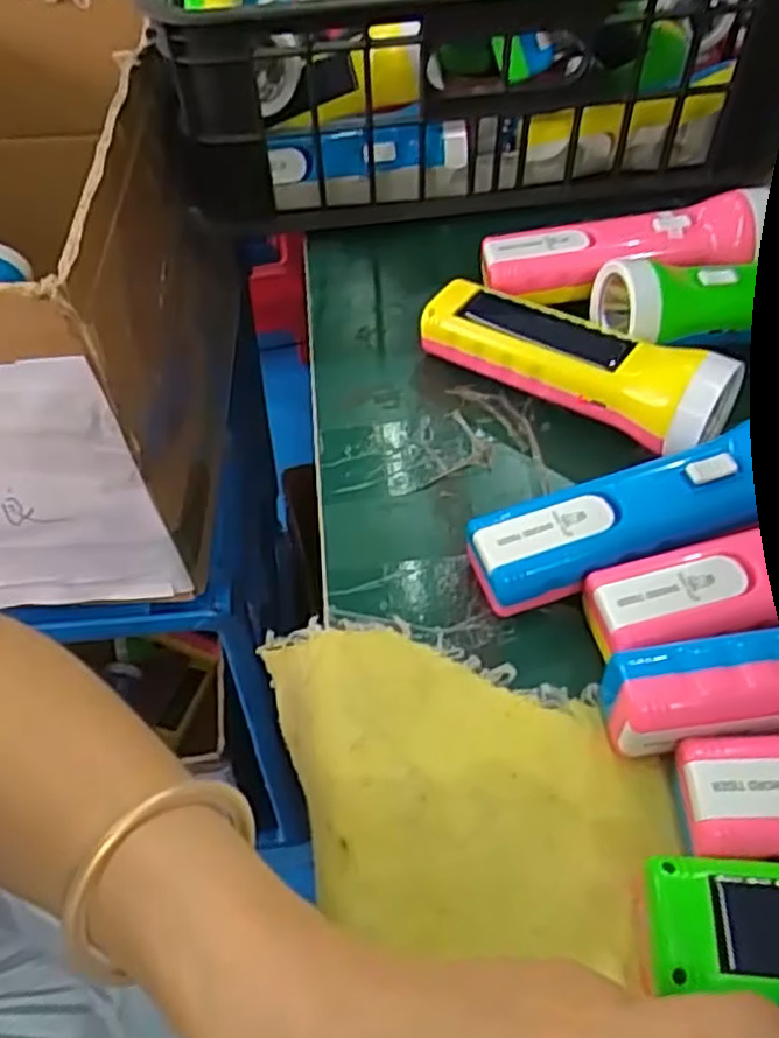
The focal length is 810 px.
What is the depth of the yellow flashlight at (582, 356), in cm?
41.1
